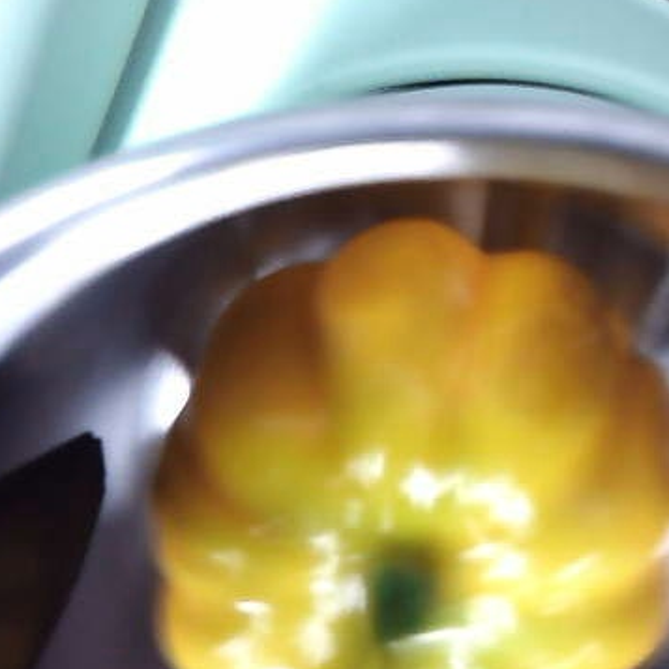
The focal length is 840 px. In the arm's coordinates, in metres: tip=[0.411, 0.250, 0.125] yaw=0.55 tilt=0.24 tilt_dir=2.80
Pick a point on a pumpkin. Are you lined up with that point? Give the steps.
Pumpkin: pixel (411, 557)
Spot straight below the gripper: (420, 459)
Offset right in the picture ≈ 0.000 m
Offset up in the picture ≈ -0.007 m
Picture right, in the arm's axes = (cos(yaw), sin(yaw)) = (cos(0.55), sin(0.55)) = (0.853, 0.523)
Picture up, in the arm's axes = (-sin(yaw), cos(yaw)) = (-0.523, 0.853)
Move = offset right * picture right + offset up * picture up = 0.000 * (0.853, 0.523) + (-0.007) * (-0.523, 0.853) = (0.004, -0.006) m
New position = tip + move = (0.411, 0.250) + (0.004, -0.006) = (0.415, 0.244) m
Length of the move = sqrt(0.004^2 + (-0.006)^2) = 0.007 m
Lined up (within 0.02 m)? 0.007 < 0.02, so yes
